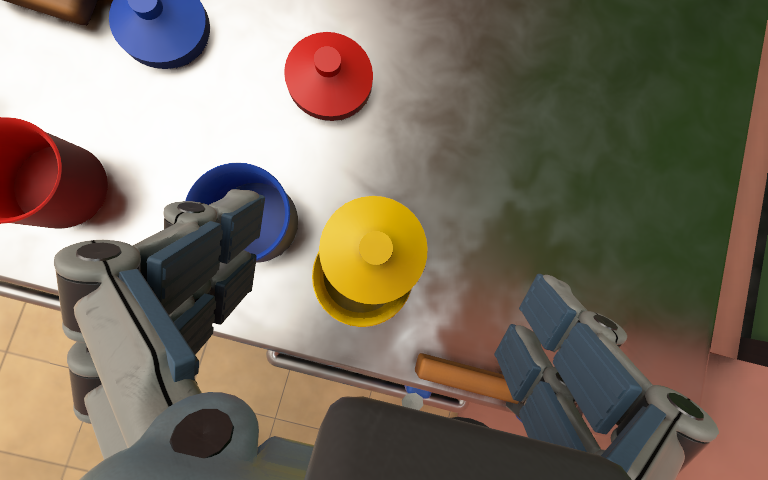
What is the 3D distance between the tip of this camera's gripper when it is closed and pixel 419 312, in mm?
230

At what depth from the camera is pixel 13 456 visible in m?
1.062

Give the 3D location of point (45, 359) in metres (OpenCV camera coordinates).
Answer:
(-1.124, 0.397, 1.092)

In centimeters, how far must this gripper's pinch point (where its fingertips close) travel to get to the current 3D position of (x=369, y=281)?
13.8

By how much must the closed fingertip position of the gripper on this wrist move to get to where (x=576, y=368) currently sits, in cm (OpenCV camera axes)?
(6.0, 2.3, -4.2)

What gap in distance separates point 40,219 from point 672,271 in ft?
2.211

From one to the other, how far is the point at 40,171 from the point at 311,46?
1.016 feet

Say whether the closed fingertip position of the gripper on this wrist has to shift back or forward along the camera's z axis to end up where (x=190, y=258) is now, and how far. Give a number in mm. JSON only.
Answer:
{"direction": "back", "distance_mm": 58}

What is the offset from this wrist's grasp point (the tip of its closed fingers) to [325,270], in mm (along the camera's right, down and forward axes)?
(-54, 8, 142)

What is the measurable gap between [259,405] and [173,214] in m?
1.249

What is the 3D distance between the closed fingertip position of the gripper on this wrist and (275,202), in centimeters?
25.0

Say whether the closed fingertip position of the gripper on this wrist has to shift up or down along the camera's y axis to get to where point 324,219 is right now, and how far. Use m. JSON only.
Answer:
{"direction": "up", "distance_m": 0.042}

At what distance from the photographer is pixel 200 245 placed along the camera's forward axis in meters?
0.094

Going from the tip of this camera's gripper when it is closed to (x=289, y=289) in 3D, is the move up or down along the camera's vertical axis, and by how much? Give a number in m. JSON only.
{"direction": "down", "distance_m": 0.035}

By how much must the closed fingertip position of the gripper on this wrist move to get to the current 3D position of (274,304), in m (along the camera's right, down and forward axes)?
(-0.120, 0.051, 0.205)

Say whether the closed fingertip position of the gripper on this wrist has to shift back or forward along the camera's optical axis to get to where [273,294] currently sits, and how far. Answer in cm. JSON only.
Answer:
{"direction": "forward", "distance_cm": 20.6}

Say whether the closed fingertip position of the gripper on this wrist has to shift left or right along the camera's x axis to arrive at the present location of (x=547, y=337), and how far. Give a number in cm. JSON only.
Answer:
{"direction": "right", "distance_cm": 5.9}

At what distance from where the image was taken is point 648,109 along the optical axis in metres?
0.413

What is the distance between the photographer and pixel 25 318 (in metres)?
1.096

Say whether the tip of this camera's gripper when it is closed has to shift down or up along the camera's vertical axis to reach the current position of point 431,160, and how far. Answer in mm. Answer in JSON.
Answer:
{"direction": "up", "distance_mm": 111}
